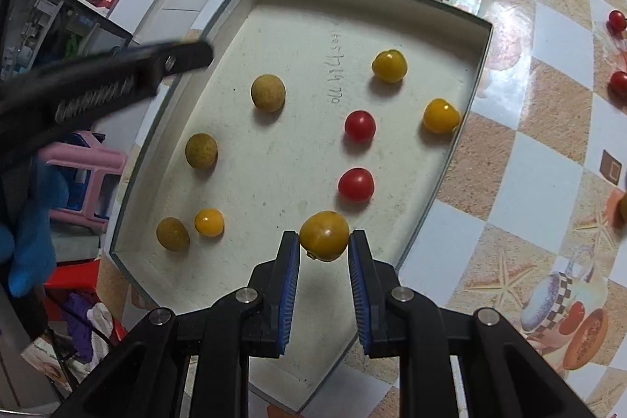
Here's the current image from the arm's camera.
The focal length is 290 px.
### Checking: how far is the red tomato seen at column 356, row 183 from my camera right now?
166mm

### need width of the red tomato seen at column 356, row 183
21mm

